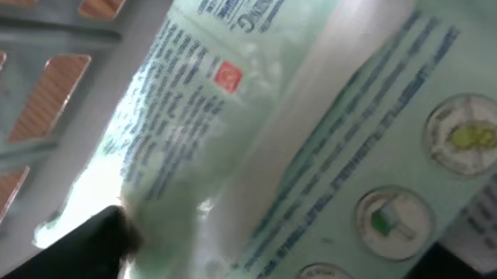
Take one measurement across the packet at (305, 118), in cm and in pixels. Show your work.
Real span: about 6.7 cm
Edges: (157, 35), (460, 206)
Apparent span = sqrt((460 - 157)^2 + (206 - 35)^2) = 348 px
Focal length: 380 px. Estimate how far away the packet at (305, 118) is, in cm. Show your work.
Distance from the camera = focal length * real span / apparent span = 380 * 6.7 / 348 = 7.3 cm
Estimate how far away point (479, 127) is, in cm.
6.2
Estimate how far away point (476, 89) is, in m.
0.06
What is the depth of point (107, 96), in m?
0.10
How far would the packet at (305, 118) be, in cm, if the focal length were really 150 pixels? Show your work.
Distance from the camera = focal length * real span / apparent span = 150 * 6.7 / 348 = 2.9 cm
